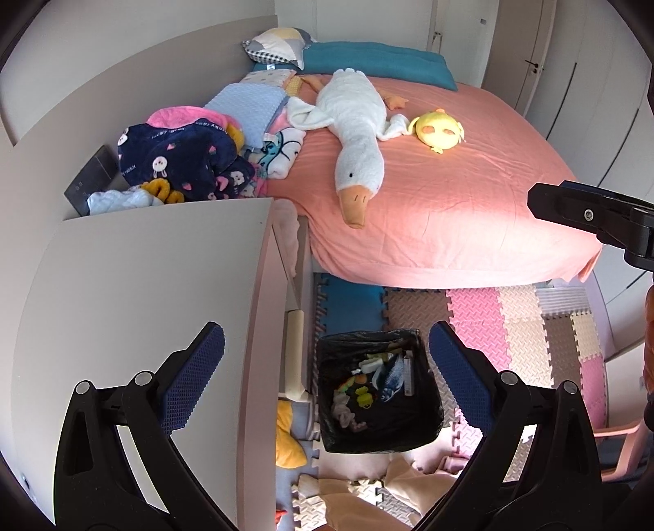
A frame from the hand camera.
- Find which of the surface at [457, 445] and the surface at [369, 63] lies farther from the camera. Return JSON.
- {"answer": "surface at [369, 63]"}
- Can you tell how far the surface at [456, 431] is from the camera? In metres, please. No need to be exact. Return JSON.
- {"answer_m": 0.71}
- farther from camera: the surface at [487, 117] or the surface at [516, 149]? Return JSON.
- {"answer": "surface at [487, 117]"}
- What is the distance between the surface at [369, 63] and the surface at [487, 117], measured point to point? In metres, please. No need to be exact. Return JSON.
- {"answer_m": 0.81}
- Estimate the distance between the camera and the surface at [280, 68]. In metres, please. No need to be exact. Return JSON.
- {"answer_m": 1.27}
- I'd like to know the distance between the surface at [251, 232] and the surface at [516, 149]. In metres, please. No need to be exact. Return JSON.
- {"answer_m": 1.32}
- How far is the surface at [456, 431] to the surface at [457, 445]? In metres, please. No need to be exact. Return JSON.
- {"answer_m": 0.06}
